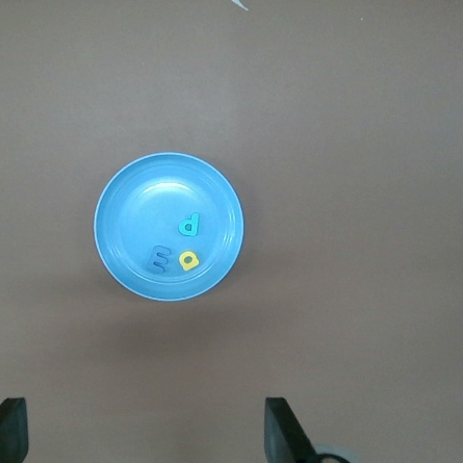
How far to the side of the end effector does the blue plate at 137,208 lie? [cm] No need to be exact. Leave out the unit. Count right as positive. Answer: -4
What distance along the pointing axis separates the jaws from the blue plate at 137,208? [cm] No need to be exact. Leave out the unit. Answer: 39
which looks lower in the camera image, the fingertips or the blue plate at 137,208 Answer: the fingertips
